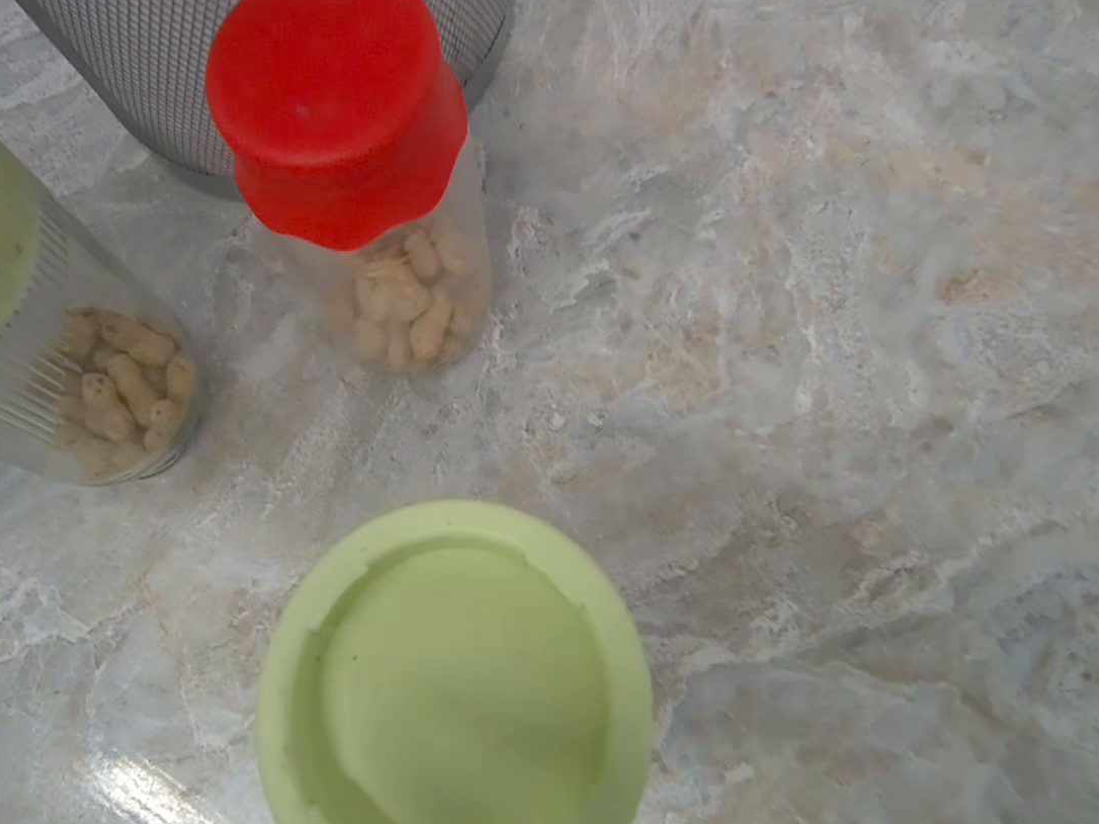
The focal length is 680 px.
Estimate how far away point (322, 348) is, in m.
0.309
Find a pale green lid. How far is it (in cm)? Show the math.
Location: (455, 706)
Endpoints: (256, 723), (652, 723)
Span in the image = 652 - 256 = 396 px
True span ≈ 7.8 cm
Distance = focal length × true span / span in the image = 680 × 7.8 / 396 = 13.4 cm
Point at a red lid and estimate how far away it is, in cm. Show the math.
Location: (334, 90)
Endpoints: (229, 145), (442, 61)
Span in the image = √((442 - 229)² + (145 - 61)²) = 229 px
True span ≈ 6.1 cm
Distance = focal length × true span / span in the image = 680 × 6.1 / 229 = 18.1 cm
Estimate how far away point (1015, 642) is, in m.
0.256
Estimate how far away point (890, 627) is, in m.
0.261
